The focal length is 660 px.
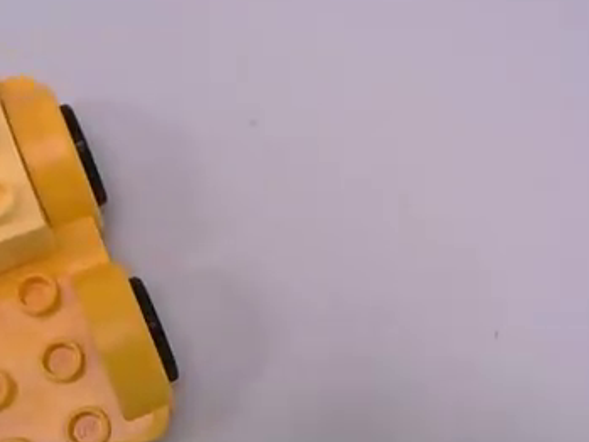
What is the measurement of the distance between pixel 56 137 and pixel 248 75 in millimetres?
68

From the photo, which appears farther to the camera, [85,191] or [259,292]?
[259,292]

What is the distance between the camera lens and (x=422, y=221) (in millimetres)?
192

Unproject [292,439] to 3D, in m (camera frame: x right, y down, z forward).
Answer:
(0.000, 0.056, 0.166)

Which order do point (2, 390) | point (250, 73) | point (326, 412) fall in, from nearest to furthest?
point (2, 390) < point (326, 412) < point (250, 73)

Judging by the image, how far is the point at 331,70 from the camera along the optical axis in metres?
0.203

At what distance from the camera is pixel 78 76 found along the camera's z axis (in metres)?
0.189

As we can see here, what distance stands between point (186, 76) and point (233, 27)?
0.022 meters

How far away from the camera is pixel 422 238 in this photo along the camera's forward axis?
7.48 inches

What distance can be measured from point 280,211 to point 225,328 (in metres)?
0.036

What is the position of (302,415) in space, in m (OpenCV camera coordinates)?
(0.002, 0.050, 0.168)

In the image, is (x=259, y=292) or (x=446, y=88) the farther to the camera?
(x=446, y=88)

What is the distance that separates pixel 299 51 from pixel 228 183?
49 mm

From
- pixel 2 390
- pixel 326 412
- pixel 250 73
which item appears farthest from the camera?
pixel 250 73

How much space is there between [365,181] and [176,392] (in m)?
0.079

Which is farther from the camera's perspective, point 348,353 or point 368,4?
point 368,4

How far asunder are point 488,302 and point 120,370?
10.4cm

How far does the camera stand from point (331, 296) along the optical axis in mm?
180

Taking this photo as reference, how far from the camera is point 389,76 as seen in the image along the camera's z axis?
0.675 ft

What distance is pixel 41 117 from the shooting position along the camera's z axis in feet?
0.490

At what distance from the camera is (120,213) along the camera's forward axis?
0.178 meters

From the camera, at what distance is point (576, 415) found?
0.180 metres

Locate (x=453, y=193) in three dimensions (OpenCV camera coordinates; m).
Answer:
(0.047, -0.008, 0.196)
